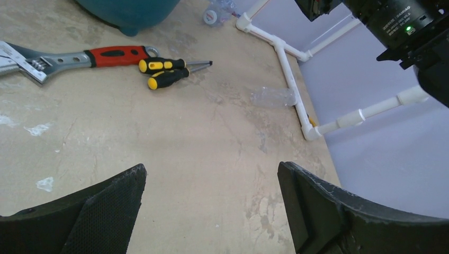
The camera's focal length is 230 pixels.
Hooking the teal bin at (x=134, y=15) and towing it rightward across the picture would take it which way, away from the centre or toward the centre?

Toward the centre

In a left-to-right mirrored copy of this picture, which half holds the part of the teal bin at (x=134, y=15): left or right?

Right

